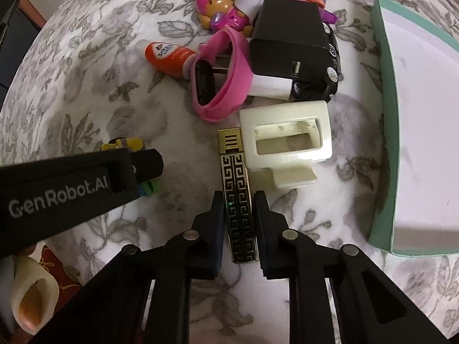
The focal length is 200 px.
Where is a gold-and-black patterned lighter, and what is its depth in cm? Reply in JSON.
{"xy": [236, 179], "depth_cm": 11.2}
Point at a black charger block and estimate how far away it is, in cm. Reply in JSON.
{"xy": [290, 48], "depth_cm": 9.1}
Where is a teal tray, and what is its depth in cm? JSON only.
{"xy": [391, 118], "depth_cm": 10.5}
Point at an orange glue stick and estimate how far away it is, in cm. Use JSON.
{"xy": [169, 58], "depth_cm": 14.0}
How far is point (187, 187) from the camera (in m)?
0.133
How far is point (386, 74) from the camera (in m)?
0.116
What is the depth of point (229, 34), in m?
0.113
